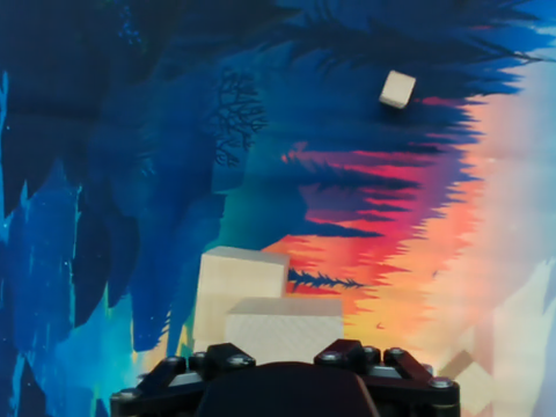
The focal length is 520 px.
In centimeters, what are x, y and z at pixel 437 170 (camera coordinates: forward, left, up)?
(41.3, -12.6, 3.0)

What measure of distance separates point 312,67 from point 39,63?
0.224 m

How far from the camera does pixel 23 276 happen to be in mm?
444

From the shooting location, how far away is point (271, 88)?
1.384 ft

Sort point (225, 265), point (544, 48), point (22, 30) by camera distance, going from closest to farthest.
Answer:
point (225, 265) → point (544, 48) → point (22, 30)

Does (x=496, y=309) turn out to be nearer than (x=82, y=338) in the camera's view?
Yes

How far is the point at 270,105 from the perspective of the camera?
0.422m

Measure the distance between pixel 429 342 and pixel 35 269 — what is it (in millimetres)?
330

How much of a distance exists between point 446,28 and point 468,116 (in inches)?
2.78

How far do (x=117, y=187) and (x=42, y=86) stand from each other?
10.3 cm

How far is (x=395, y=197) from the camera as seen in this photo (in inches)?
16.38

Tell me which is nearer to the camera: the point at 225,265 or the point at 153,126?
the point at 225,265

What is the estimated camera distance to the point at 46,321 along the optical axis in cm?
44.4

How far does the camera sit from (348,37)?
0.416m

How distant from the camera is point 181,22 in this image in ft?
1.398

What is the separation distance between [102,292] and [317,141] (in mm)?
218

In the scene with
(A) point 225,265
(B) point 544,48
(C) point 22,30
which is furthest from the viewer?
(C) point 22,30

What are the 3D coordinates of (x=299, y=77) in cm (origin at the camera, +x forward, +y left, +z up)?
(42.0, -1.7, 10.5)

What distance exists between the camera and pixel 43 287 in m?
0.443

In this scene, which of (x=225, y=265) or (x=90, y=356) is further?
(x=90, y=356)

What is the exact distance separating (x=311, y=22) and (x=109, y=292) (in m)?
0.274

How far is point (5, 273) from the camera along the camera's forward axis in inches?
17.54

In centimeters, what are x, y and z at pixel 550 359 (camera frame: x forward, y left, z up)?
(41.0, -21.6, -12.0)
